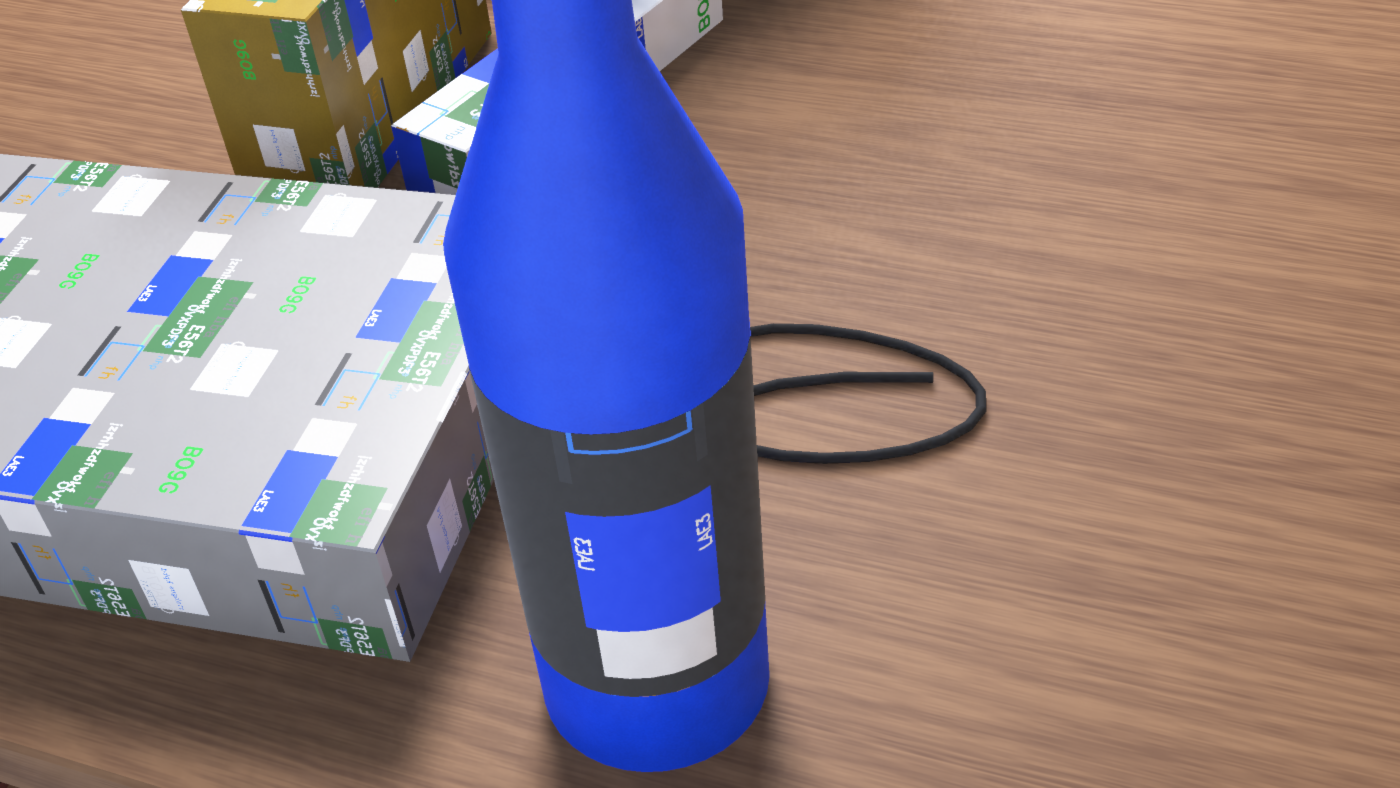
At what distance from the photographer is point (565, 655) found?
1.490 ft

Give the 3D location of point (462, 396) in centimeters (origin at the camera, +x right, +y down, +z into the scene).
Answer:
(-8.4, 0.1, 54.1)

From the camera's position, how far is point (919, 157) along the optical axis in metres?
0.721

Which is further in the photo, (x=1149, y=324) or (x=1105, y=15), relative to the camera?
(x=1105, y=15)

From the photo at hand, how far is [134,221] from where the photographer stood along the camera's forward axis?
2.047ft

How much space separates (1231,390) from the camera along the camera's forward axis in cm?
59.3

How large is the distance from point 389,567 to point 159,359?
135mm

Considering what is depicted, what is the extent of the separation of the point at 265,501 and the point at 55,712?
10.5 centimetres

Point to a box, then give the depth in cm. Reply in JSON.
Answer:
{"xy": [326, 78], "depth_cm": 67.0}

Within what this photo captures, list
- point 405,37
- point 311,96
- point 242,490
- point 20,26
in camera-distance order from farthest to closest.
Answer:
point 20,26 > point 405,37 > point 311,96 > point 242,490

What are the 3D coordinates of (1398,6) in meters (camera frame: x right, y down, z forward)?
(0.362, -0.201, 0.792)

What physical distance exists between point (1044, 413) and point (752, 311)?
0.131 m

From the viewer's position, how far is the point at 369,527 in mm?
490

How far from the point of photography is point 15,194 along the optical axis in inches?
25.36

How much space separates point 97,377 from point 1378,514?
1.514ft

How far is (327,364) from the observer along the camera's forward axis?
0.550 meters

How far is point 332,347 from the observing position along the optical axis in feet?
1.828

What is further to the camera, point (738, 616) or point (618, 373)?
point (738, 616)
